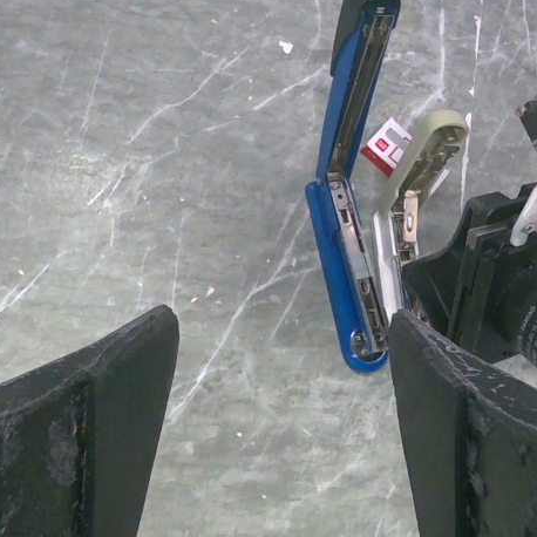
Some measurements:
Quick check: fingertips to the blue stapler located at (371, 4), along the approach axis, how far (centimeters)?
approximately 20.5 cm
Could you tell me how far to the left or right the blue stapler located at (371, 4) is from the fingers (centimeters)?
right 4.2 cm
